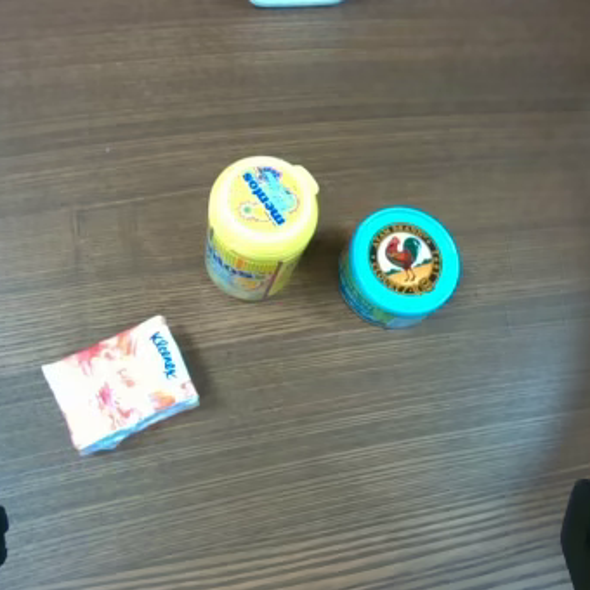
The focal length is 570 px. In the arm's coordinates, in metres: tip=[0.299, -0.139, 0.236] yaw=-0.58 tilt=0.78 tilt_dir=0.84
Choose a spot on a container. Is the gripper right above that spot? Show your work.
Container: pixel (266, 190)
Where the gripper would land: (215, 499)
Gap right in the image ≈ 0.015 m
Gap up in the image ≈ 0.149 m
Image right, in the arm's axes = (cos(yaw), sin(yaw)) = (cos(-0.58), sin(-0.58)) = (0.836, -0.548)
Image up, in the arm's axes = (-sin(yaw), cos(yaw)) = (0.548, 0.836)
Move = gap right * image right + gap up * image up = 0.015 * (0.836, -0.548) + 0.149 * (0.548, 0.836) = (0.094, 0.116) m
Target = tip + move = (0.299, -0.139) + (0.094, 0.116) = (0.393, -0.023) m
Length of the move = sqrt(0.094^2 + 0.116^2) = 0.149 m
Lined up (within 0.02 m)? 0.149 >= 0.02, so no
